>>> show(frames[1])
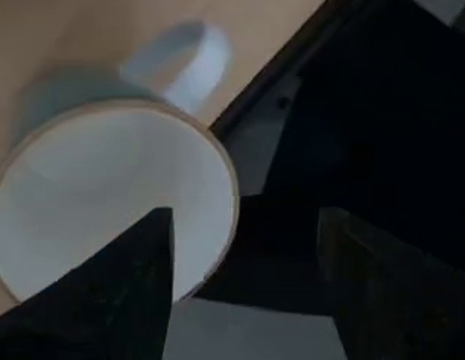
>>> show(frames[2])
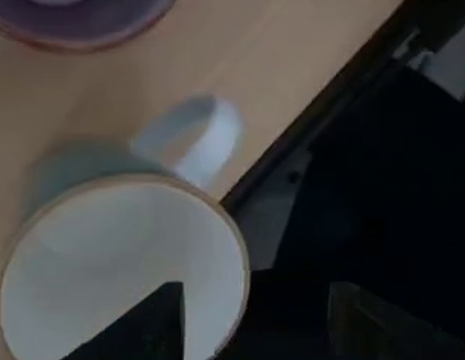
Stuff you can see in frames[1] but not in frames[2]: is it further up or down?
down
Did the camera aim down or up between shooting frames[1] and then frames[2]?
up
